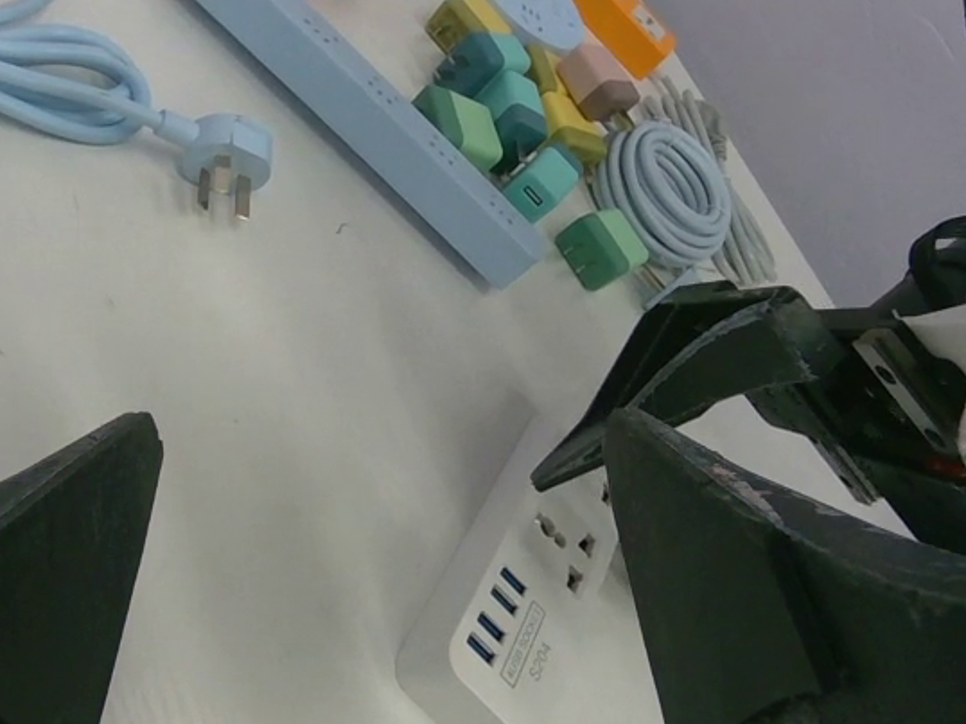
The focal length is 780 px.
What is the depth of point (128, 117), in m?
0.300
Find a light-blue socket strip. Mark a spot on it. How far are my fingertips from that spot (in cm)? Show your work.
Where the fingertips would meet: pixel (380, 427), depth ~ 14.9 cm
Light-blue socket strip: pixel (336, 76), depth ~ 36.7 cm
Ahead = object depth - fingertip depth = 36.7 - 14.9 = 21.8 cm
Right of the fingertips ~ -2.4 cm
Down from the fingertips ~ -13.8 cm
Total distance = sqrt(ahead**2 + right**2 + down**2) = sqrt(21.8**2 + (-2.4)**2 + (-13.8)**2) = 25.9 cm
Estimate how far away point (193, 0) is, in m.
0.387
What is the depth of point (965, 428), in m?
0.150
